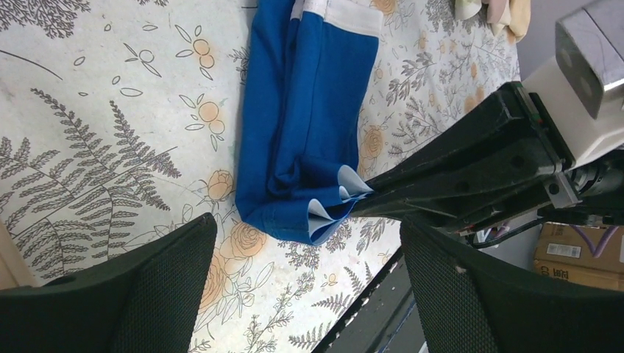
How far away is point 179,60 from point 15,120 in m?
0.08

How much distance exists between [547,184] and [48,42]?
0.25 m

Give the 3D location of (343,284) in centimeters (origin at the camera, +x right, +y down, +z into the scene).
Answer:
(2.5, 9.0, 27.0)

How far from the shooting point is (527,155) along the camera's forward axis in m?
0.16

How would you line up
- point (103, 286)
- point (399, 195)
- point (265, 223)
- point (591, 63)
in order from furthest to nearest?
point (399, 195), point (265, 223), point (591, 63), point (103, 286)

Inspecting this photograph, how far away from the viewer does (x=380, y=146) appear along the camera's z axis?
0.30m

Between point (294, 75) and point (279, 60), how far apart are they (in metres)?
0.01

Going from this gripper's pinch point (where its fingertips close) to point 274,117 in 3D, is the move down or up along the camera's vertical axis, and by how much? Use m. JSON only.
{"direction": "up", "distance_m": 0.059}

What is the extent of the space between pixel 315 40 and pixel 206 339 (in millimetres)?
200

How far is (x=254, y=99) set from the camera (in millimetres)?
200

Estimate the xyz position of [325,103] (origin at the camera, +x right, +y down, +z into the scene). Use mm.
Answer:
(9, -56, 230)

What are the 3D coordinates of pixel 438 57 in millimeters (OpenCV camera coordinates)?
(146, -142, 366)

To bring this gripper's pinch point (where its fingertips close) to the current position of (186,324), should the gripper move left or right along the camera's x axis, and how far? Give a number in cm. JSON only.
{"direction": "left", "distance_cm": 4.4}

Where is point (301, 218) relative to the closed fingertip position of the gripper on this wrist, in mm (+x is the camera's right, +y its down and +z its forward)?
(-5, 2, 24)

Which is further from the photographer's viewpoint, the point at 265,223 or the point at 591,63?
the point at 265,223

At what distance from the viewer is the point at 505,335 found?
0.228ft

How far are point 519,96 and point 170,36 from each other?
0.20 m

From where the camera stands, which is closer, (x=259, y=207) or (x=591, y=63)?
(x=591, y=63)

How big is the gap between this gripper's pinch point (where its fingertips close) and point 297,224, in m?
0.03

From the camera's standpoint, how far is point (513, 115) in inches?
6.80

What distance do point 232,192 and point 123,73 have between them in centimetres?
8.5

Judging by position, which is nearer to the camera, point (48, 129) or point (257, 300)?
point (48, 129)

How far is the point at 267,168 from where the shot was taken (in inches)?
7.99

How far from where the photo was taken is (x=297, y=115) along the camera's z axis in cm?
20.7

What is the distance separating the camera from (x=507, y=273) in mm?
81

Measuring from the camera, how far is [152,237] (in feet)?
0.55

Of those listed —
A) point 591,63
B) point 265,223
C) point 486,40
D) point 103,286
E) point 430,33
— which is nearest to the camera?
point 103,286
